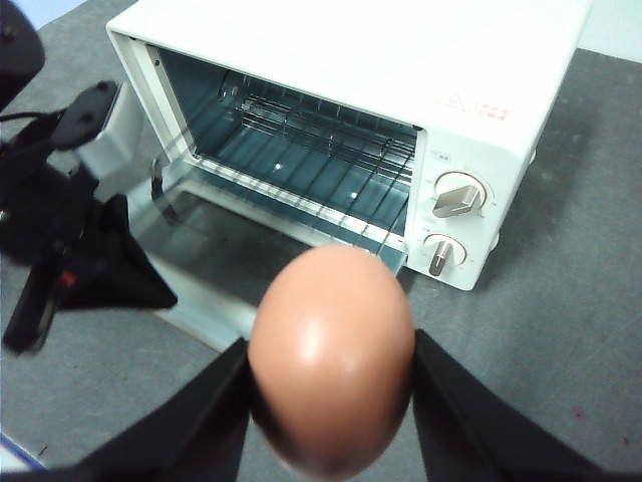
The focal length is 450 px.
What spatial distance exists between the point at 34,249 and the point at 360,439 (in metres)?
0.271

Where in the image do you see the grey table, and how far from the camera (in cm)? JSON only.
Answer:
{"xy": [562, 302], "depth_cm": 43.3}

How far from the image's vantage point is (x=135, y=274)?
0.331 m

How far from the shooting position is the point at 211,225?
0.512 meters

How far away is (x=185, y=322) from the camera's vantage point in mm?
443

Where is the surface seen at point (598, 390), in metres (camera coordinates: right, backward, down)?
(0.228, -0.384, 0.127)

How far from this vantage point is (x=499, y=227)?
33.9 cm

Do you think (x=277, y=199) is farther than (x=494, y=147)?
Yes

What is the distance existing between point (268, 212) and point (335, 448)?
40.8 cm

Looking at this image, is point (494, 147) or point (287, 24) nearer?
point (494, 147)

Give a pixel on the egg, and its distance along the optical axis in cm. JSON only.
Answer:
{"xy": [331, 355], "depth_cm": 9.2}

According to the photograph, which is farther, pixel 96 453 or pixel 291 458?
pixel 291 458

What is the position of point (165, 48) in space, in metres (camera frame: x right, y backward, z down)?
(-0.137, -0.380, -0.159)

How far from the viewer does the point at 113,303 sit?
329mm

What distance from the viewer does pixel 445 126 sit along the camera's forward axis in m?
0.290

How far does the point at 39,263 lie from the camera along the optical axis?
28.9 centimetres

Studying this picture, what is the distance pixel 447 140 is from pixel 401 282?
0.638 feet

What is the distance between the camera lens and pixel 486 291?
0.444m

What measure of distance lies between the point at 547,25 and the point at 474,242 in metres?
0.175
